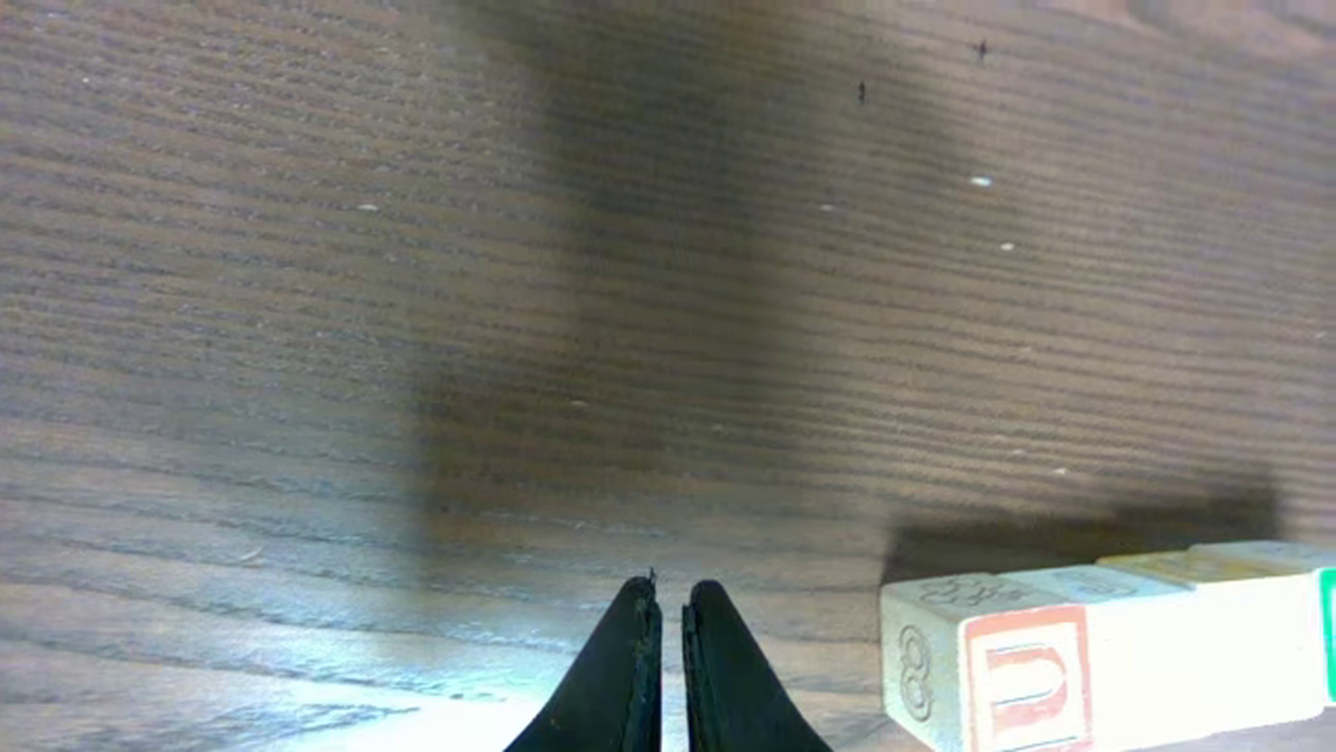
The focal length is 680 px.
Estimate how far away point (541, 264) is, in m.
0.14
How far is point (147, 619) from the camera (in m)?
0.12
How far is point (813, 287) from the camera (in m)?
0.16
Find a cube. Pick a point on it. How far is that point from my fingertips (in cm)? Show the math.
Where the fingertips would meet: pixel (665, 617), depth ≈ 9.5 cm
Cube: pixel (986, 654), depth ≈ 12.8 cm
Forward = object depth − fingertip depth = 12.8 − 9.5 = 3.3 cm
Right of the fingertips ≈ 6.1 cm
Down from the fingertips ≈ 1.9 cm
Total distance = √(forward² + right² + down²) = √(3.3² + 6.1² + 1.9²) = 7.2 cm
